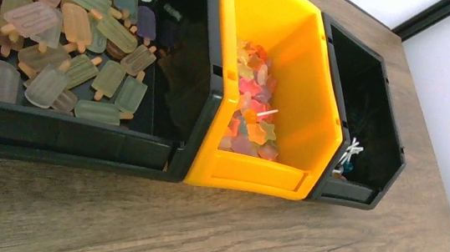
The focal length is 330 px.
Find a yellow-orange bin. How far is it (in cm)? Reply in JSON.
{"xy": [264, 13], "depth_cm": 30.7}
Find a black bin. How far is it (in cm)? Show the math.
Location: (357, 68)
Edge pixels: (354, 206), (367, 46)
Apparent size = sqrt((367 - 354)^2 + (206 - 46)^2) = 161 px
Actual size ≈ 18.3 cm
Depth = focal length * actual size / apparent size = 330 * 18.3 / 161 = 37.5 cm
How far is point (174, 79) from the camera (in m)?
0.234
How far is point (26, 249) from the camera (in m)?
0.175
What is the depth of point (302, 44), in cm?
31.7
